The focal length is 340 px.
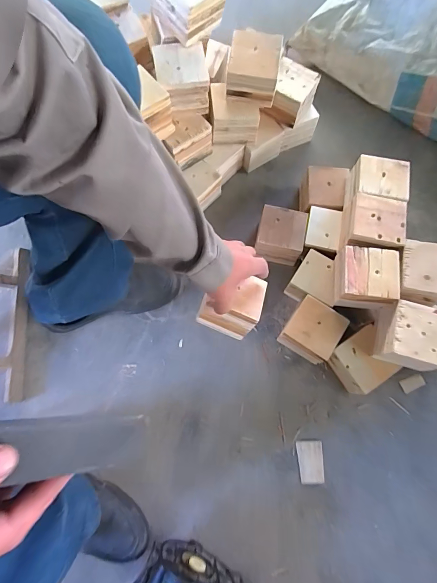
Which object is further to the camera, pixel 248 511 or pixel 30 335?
pixel 30 335

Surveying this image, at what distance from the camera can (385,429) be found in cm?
65.8

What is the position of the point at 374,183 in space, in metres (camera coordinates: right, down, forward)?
(0.295, -0.204, 0.643)

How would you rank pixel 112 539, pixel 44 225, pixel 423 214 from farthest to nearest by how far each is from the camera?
pixel 423 214, pixel 112 539, pixel 44 225

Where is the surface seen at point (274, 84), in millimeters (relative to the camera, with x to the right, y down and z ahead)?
(103, -385, 632)

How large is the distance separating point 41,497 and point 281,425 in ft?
1.60

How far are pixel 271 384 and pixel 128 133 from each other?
1.716 ft

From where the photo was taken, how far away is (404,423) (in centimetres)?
66.5

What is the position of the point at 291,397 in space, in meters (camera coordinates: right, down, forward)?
(0.143, 0.206, 0.662)

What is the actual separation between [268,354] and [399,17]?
0.90m

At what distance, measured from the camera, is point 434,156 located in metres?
0.87

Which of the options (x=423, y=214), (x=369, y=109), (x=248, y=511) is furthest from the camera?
(x=369, y=109)

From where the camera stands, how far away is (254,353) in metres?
0.69

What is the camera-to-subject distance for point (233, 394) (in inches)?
25.70

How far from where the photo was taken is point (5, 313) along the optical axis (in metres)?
0.70

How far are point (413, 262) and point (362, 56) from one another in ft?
1.99

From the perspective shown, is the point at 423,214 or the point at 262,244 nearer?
the point at 262,244

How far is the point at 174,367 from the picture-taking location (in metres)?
0.67

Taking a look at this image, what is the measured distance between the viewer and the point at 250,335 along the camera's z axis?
70.0cm

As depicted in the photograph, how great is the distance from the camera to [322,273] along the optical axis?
67.0 centimetres

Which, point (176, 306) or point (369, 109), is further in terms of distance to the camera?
point (369, 109)

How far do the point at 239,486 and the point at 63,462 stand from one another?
1.564ft

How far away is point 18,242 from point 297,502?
2.560ft
